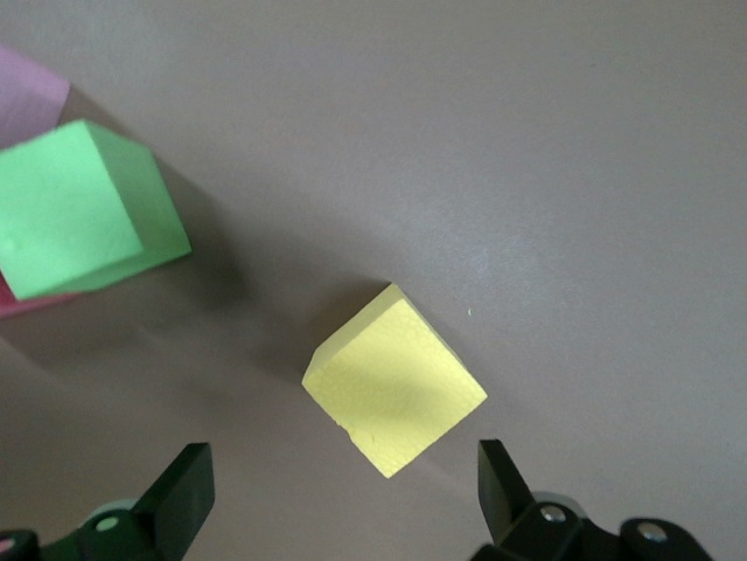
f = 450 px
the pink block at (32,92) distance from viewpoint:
23.8 cm
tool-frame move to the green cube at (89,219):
Left 10.8 cm, up 8.3 cm, forward 3.2 cm
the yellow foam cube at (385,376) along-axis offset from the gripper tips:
2.8 cm
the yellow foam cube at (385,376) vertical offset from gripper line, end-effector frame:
Up 1.7 cm
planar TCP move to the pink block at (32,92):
Left 17.1 cm, up 15.1 cm
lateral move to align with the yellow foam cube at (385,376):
Right 1.5 cm
